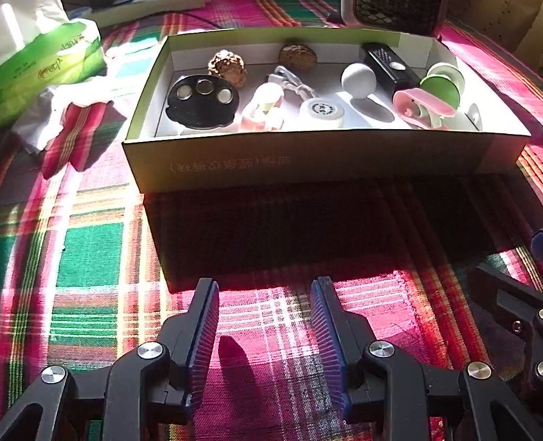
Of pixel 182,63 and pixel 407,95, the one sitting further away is pixel 182,63.
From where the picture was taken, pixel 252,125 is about 17.3 cm away.
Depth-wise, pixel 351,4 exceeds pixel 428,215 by 12.0 cm.
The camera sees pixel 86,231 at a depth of 15.6 cm.
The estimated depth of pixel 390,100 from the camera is 22.4 cm.
